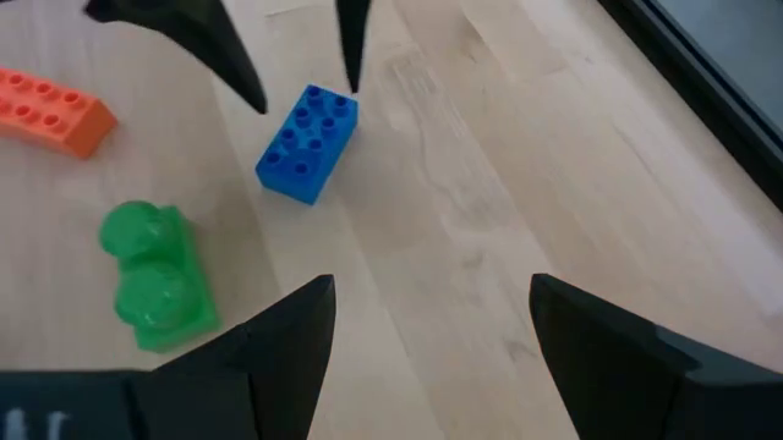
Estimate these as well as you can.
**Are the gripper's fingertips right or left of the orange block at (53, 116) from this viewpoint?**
Right.

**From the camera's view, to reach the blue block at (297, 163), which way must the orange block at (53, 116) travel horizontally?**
Right.

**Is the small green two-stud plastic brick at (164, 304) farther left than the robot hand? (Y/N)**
Y.

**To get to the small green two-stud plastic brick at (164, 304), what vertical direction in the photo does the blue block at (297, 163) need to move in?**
Down.

